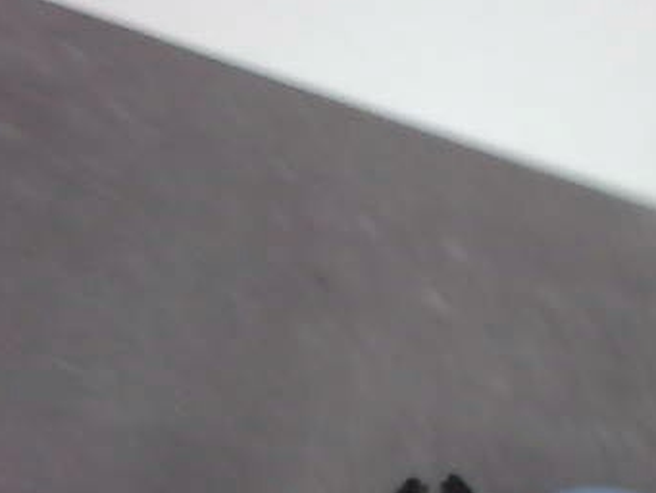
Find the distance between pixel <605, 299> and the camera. 24.4 in or so.
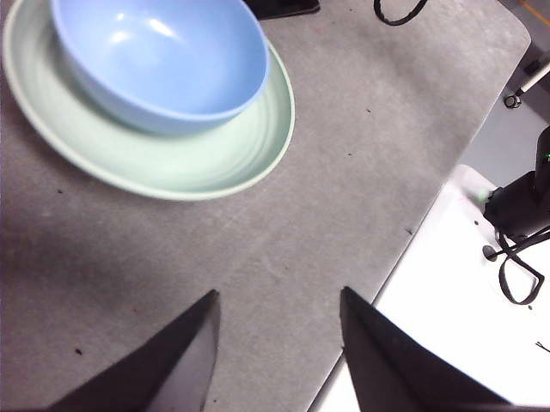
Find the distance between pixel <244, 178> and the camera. 13.7 in or so.
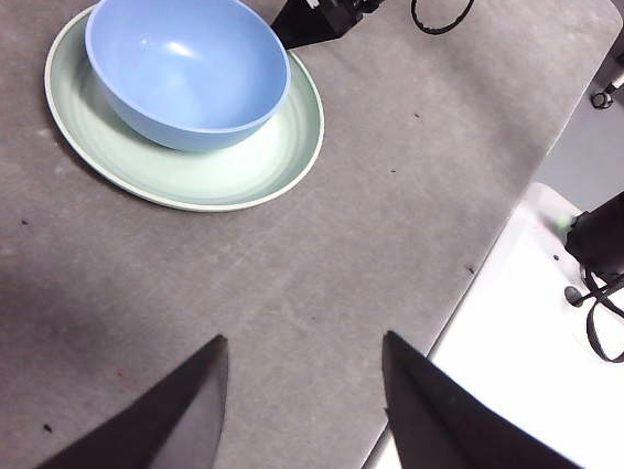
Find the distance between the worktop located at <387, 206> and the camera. 16.6 in or so.
